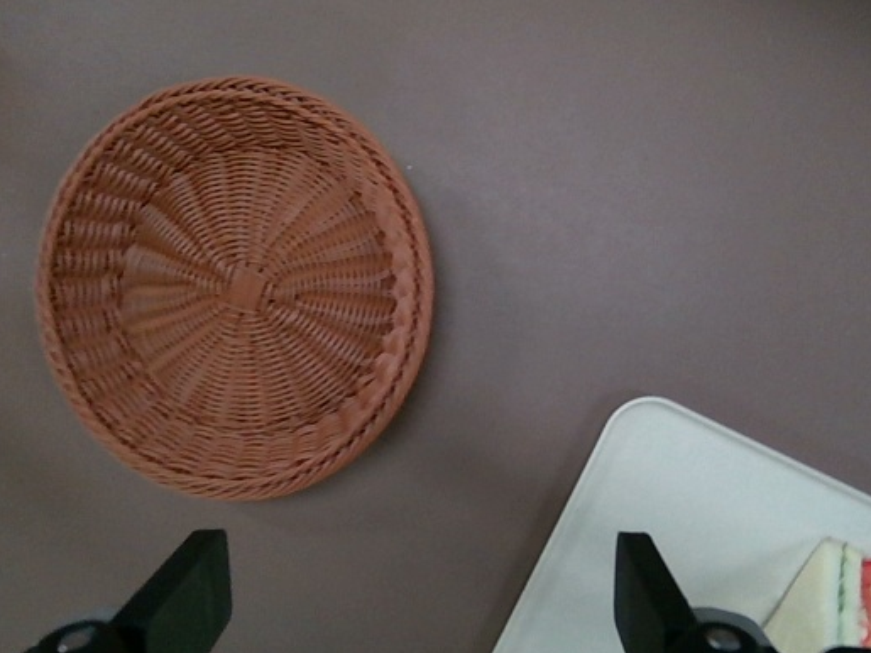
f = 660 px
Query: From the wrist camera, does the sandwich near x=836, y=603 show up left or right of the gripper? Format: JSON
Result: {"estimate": "right"}
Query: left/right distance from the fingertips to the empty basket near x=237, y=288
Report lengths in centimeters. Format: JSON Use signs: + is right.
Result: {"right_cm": -16.6}
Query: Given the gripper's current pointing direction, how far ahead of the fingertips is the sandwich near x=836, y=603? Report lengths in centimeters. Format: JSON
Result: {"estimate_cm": 26.6}
